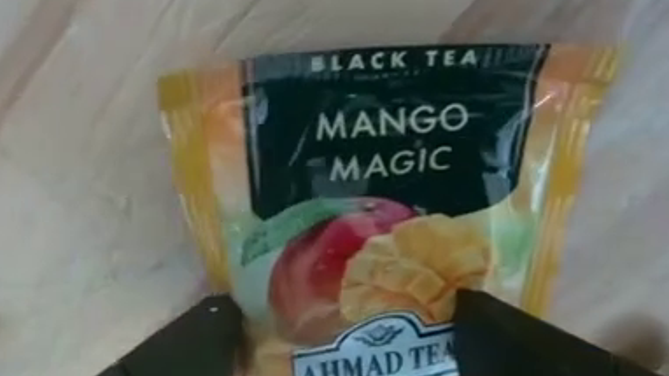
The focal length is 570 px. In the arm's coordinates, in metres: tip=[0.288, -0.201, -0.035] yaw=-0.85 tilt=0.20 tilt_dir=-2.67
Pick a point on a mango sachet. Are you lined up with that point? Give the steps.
Mango sachet: pixel (389, 228)
Spot straight below the gripper: (340, 305)
Gap right in the picture ≈ 0.006 m
Gap up in the picture ≈ 0.024 m
Picture right, in the arm's axes = (cos(yaw), sin(yaw)) = (cos(-0.85), sin(-0.85)) = (0.660, -0.751)
Picture up, in the arm's axes = (-sin(yaw), cos(yaw)) = (0.751, 0.660)
Move = gap right · picture right + gap up · picture up = 0.006 · (0.660, -0.751) + 0.024 · (0.751, 0.660) = (0.022, 0.011) m
New position = tip + move = (0.288, -0.201) + (0.022, 0.011) = (0.310, -0.190) m
Distance to move = √(0.022² + 0.011²) = 0.025 m
Lined up (within 0.02 m)? 0.025 ≥ 0.02, so no
